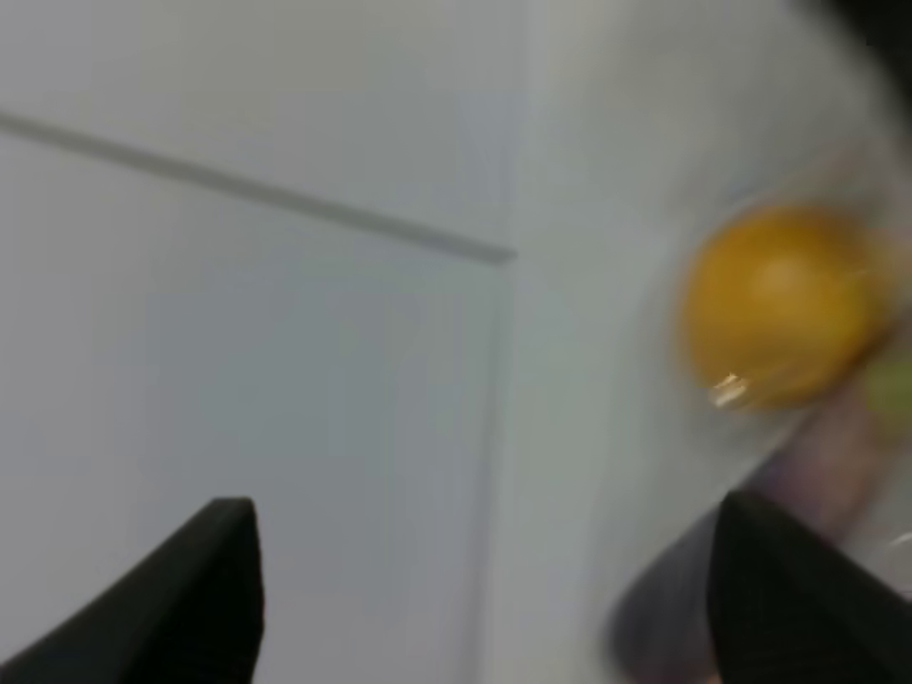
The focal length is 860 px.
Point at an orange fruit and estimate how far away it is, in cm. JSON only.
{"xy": [787, 299], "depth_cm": 30.6}
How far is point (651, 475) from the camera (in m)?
0.45
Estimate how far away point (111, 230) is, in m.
0.53
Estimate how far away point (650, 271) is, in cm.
49.1
